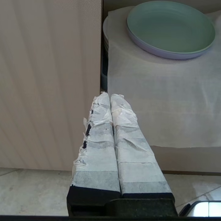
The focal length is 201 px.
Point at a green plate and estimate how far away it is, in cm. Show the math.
Location: (171, 29)
Endpoints: (126, 20), (214, 39)
Apparent size = √((214 - 126)² + (39 - 20)²) = 90 px
Actual size ≈ 19.5 cm
Depth = focal length × actual size / apparent size = 201 × 19.5 / 90 = 43.5 cm
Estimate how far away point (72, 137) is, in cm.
52.2
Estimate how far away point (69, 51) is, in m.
0.320
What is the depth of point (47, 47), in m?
0.315
